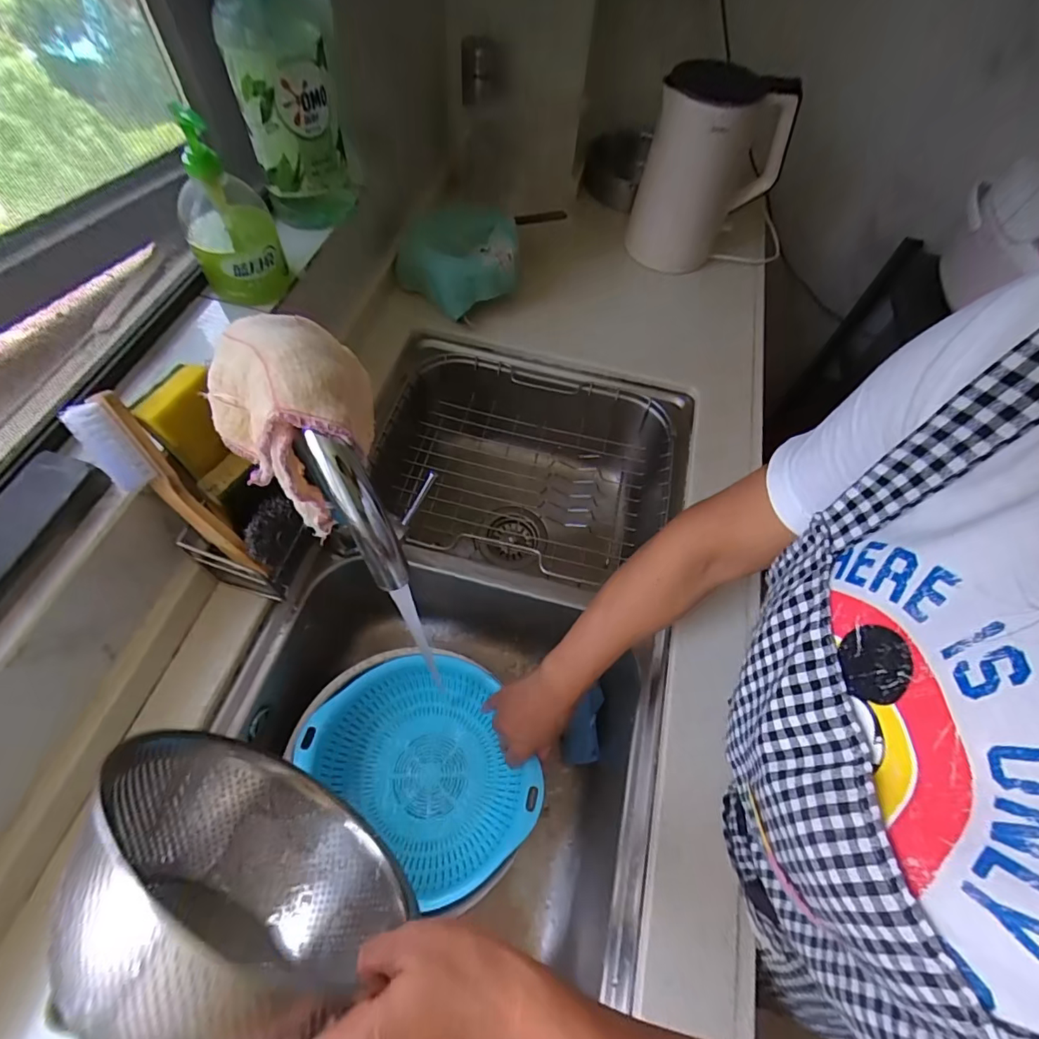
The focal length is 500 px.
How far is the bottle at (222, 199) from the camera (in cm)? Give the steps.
Opposite edges: (172, 105), (273, 305)
Physical size parallel to the image plane ≈ 20.8 cm
Size in the image = √((273 − 172)² + (305 − 105)²) = 224 px
Distance = focal length × physical size / size in the image = 500 × 20.8 / 224 = 46.4 cm
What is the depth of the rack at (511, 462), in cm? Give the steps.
Opposite edges: (378, 433), (679, 502)
Physical size parallel to the image plane ≈ 42.9 cm
Size in the image = √((679 − 378)² + (502 − 433)²) = 309 px
Distance = focal length × physical size / size in the image = 500 × 42.9 / 309 = 69.4 cm
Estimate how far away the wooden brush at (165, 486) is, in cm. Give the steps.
Opposite edges: (93, 395), (264, 578)
Physical size parallel to the image plane ≈ 21.4 cm
Size in the image = √((264 − 93)² + (578 − 395)²) = 250 px
Distance = focal length × physical size / size in the image = 500 × 21.4 / 250 = 42.8 cm
